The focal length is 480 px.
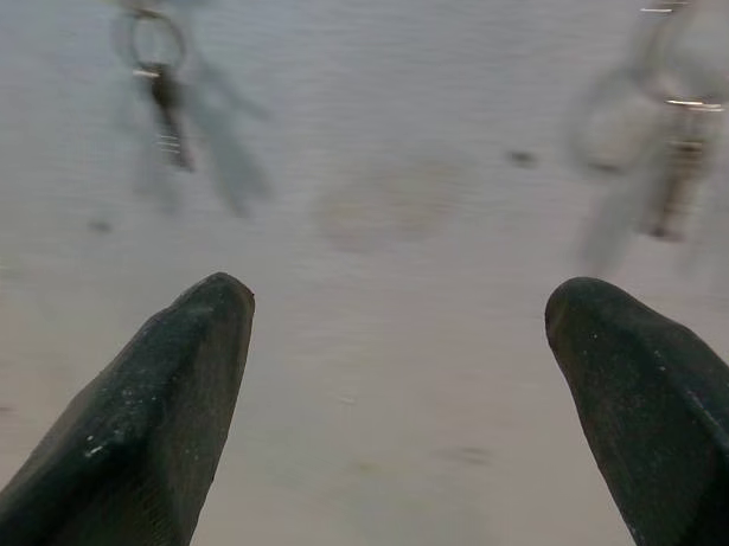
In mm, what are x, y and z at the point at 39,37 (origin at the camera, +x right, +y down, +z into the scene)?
(-147, -107, 214)

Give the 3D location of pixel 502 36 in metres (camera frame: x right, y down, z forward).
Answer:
(0.051, -0.089, 0.178)

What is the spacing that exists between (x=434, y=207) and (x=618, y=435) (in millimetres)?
152

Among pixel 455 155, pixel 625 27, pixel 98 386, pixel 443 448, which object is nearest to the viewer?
pixel 98 386

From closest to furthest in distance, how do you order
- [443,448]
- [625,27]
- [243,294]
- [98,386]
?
[98,386] → [243,294] → [625,27] → [443,448]

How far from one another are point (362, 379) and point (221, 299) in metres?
0.20

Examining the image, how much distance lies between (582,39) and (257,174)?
5.77 inches

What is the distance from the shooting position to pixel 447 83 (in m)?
0.19

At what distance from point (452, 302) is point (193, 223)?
5.50 inches

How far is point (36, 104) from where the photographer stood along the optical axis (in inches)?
9.15

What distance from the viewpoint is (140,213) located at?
0.25 meters

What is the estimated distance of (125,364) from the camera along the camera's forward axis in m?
0.07

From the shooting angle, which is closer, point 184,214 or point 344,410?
point 184,214

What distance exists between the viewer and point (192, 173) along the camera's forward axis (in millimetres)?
235

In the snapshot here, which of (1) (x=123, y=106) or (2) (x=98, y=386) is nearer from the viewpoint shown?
(2) (x=98, y=386)

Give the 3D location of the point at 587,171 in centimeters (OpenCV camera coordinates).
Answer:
(9.1, -4.2, 19.6)

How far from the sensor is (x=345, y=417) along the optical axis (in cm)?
29.9

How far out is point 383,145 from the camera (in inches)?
8.24

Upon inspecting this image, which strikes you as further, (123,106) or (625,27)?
(123,106)

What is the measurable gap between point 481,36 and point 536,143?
4.7 cm

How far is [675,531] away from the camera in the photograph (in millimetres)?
66

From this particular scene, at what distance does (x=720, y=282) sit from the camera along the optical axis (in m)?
0.21

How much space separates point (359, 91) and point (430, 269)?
0.292ft
